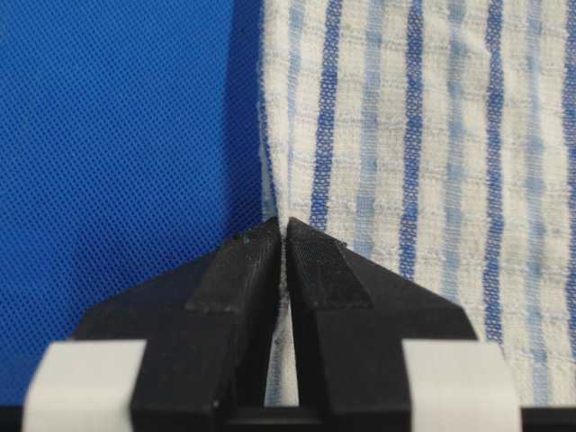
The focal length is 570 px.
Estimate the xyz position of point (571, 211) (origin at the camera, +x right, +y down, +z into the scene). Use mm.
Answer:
(93, 0, 180)

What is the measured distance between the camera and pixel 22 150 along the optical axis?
16.2 centimetres

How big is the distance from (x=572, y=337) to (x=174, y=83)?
0.144 m

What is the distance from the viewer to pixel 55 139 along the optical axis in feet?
0.537

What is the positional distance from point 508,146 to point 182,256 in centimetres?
10.7

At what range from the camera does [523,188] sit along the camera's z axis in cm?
17.9

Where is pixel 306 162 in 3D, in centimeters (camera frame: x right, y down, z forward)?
(0.9, -1.5, 17.6)

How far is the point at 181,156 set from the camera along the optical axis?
6.58 inches

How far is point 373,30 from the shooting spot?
18.0 cm

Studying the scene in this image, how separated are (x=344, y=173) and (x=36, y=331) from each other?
98 millimetres

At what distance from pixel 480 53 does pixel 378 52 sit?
34mm

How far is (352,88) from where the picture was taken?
0.176 metres

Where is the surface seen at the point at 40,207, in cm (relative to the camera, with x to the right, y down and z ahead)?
(-6.7, -0.1, 16.1)

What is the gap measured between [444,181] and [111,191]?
0.100 meters

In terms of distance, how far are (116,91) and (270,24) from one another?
0.162 ft

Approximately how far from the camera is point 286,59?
173 millimetres

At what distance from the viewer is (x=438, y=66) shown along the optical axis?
0.181m

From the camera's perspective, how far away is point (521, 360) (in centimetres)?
17.3
